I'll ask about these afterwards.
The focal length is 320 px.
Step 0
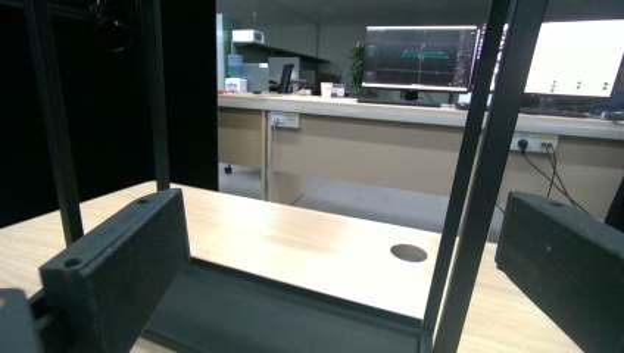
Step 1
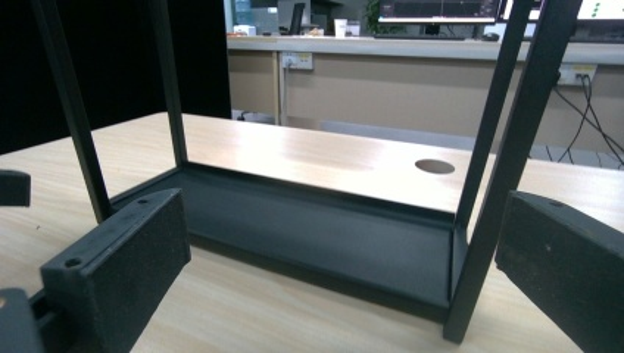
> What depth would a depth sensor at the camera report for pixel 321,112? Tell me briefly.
Pixel 321,112 appears at a camera distance of 1.34 m.
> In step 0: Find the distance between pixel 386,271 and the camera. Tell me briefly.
Looking through the camera, pixel 386,271 is about 0.29 m away.
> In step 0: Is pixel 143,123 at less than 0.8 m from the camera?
No
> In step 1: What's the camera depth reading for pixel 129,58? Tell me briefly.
In camera coordinates, pixel 129,58 has a depth of 1.30 m.
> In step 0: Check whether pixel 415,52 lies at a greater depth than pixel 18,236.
Yes
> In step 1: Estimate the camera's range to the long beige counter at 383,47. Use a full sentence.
The photo places the long beige counter at 383,47 at a depth of 1.17 m.
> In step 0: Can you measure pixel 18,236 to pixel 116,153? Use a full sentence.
The vector from pixel 18,236 to pixel 116,153 has a length of 1.18 m.
